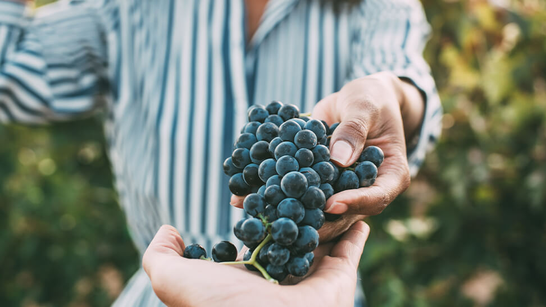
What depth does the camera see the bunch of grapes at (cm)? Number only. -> 53.8
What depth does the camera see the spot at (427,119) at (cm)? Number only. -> 77.0
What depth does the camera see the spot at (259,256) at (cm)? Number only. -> 54.2
